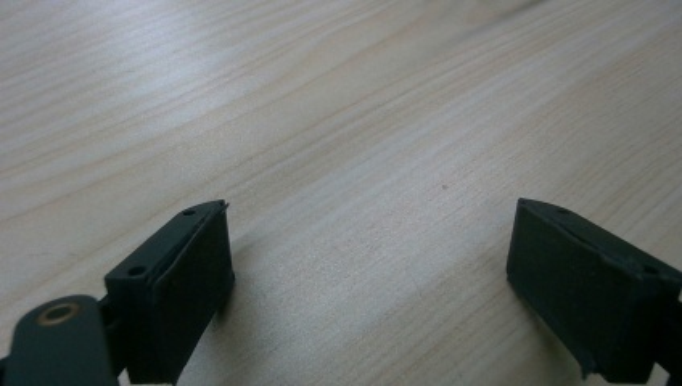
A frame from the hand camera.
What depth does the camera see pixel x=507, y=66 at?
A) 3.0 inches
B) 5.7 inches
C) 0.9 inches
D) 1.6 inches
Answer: B)
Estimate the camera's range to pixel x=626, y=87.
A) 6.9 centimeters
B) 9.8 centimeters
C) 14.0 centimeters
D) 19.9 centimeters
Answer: C)
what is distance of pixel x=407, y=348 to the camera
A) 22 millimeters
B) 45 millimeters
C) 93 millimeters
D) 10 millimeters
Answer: C)
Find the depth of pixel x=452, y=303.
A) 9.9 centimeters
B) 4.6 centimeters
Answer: A)
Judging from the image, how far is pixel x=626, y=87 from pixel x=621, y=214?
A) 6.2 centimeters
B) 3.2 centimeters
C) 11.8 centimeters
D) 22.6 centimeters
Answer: A)
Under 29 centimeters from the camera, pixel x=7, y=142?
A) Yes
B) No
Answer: A)
